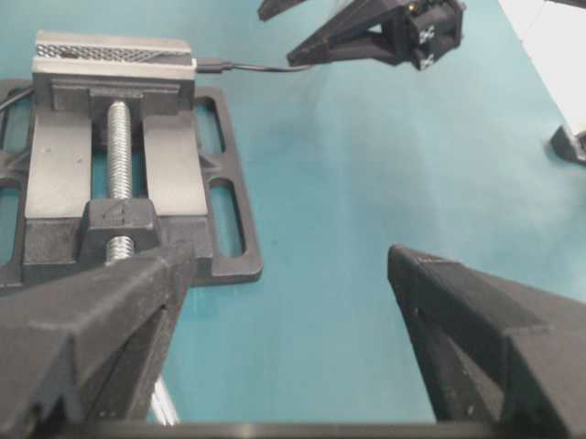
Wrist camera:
Operator: How far back from the lens is the spot at pixel (438, 130)? Roughly is fine.
Robot: The camera is 48 cm from the spot at pixel (438, 130).
Operator: what is distance between the spot at pixel (72, 16) and the spot at pixel (103, 225)
Roughly is fine.
Robot: Looks like 28 cm.
Operator: How far off is the spot at pixel (162, 251) from whoever took this picture? Roughly is fine.
Robot: Close to 15 cm.
Operator: How far back from the lens is the spot at pixel (72, 16)? Roughly is fine.
Robot: It's about 49 cm away.
Operator: what is distance of the spot at pixel (103, 225) to the camera
Roughly is fine.
Robot: Looks like 28 cm.
Operator: From the camera's viewpoint, is the spot at pixel (39, 192) closer in than the spot at pixel (354, 219)? (yes/no)
Robot: Yes
